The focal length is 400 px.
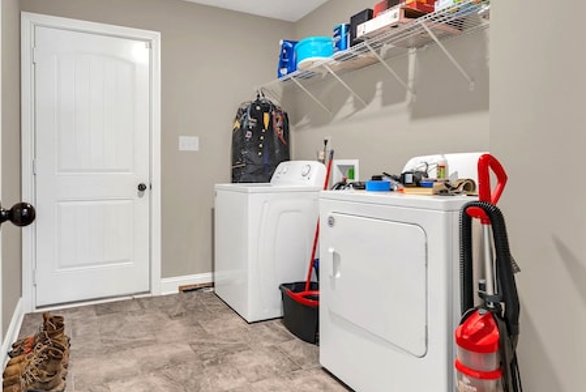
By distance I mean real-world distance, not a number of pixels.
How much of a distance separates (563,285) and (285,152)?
2530mm

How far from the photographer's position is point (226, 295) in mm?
3060

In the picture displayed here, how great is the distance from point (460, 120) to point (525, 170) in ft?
3.30

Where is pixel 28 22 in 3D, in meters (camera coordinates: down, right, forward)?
(-1.24, -1.90, 2.64)

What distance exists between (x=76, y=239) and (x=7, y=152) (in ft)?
3.06

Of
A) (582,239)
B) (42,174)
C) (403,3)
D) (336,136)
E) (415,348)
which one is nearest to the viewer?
(582,239)

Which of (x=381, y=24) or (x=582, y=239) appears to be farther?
(x=381, y=24)

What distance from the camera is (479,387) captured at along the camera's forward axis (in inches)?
47.4

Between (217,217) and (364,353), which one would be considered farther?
(217,217)

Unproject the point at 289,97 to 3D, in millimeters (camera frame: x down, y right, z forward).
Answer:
(-947, -51, 3828)

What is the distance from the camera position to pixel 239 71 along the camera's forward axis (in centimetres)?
356

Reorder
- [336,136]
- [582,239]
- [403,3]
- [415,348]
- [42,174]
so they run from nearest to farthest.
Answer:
[582,239]
[415,348]
[403,3]
[42,174]
[336,136]

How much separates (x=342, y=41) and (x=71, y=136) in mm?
2100

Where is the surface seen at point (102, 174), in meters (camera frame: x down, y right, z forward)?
(-0.17, -1.50, 2.99)

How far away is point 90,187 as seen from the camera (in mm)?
2951

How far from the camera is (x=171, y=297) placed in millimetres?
3202

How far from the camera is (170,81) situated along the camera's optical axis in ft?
10.6

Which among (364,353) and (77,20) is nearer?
(364,353)

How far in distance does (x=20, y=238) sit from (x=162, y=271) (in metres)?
1.09

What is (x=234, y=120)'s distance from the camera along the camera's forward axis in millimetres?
3534

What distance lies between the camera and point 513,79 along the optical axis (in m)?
1.43

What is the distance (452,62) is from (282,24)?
199 centimetres

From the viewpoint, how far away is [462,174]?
2.12 meters
